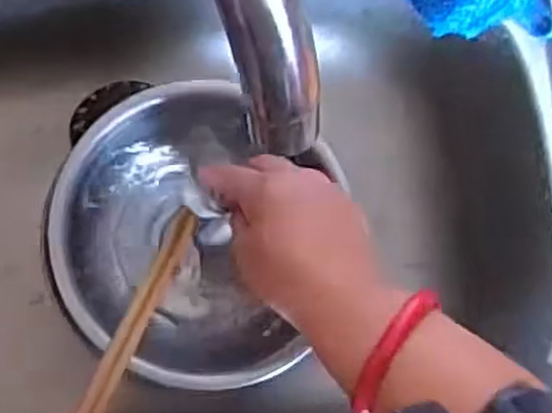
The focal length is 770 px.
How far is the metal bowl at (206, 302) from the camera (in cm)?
49.3
